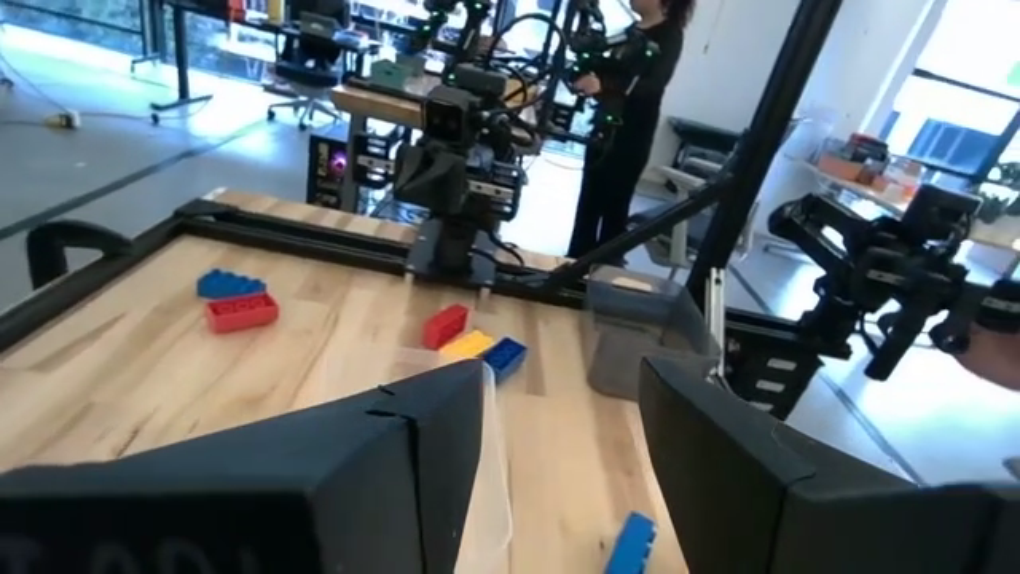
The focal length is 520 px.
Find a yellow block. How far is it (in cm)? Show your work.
Location: (475, 342)
Edge pixels: (448, 357), (489, 337)
Size in pixels = √((489 - 448)² + (357 - 337)²) = 46 px
True size ≈ 5.5 cm
Depth = focal length × true size / size in pixels = 520 × 5.5 / 46 = 62.2 cm
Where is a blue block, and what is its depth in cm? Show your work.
Location: (220, 284)
Edge pixels: (196, 284), (265, 284)
Size in pixels = 265 - 196 = 69 px
True size ≈ 7.4 cm
Depth = focal length × true size / size in pixels = 520 × 7.4 / 69 = 55.8 cm
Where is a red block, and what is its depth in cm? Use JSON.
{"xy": [235, 313], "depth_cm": 54.0}
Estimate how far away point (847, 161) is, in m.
3.624
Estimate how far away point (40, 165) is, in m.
2.574
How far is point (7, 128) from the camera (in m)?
2.862
